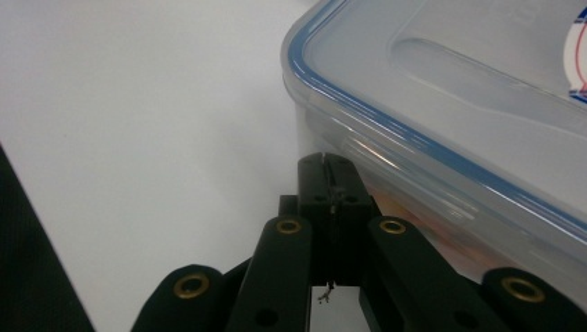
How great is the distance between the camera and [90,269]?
4.97 inches

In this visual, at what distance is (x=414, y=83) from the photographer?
0.166 meters

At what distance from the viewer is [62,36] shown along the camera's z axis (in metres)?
0.189

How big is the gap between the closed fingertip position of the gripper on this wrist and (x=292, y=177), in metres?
0.033

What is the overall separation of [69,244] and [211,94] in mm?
98

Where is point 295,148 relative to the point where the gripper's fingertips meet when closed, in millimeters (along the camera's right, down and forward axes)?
(-8, -15, 37)

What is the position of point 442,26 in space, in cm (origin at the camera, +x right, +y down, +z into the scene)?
(9.3, -8.6, 18.5)

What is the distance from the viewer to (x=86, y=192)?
0.142m

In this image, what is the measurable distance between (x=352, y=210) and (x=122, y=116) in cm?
14.1

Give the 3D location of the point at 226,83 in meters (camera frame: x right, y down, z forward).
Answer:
(-0.038, -0.046, 0.170)

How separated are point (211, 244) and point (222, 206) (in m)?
0.017

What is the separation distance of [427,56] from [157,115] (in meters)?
0.156

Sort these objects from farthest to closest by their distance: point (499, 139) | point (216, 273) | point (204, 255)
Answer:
point (499, 139)
point (204, 255)
point (216, 273)

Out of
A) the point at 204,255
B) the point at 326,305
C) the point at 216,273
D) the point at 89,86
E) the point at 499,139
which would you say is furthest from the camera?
the point at 89,86

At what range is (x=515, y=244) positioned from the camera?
107 millimetres

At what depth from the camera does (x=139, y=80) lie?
6.78 inches

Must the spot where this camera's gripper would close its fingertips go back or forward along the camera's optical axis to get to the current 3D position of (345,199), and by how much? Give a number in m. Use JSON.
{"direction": "back", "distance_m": 0.033}

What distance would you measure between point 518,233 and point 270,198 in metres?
0.097

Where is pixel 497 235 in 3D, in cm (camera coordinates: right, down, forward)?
(7.5, 2.6, 10.9)

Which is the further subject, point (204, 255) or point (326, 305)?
point (204, 255)

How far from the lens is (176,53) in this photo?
0.597 ft

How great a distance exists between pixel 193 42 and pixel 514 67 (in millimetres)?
190

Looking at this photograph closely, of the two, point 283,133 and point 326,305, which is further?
point 283,133

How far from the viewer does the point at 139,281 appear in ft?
0.407

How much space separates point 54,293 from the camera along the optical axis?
4.78 inches

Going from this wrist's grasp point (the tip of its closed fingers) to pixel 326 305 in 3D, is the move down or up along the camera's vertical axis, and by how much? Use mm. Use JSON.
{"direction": "down", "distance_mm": 43}

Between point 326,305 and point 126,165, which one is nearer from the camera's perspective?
point 326,305
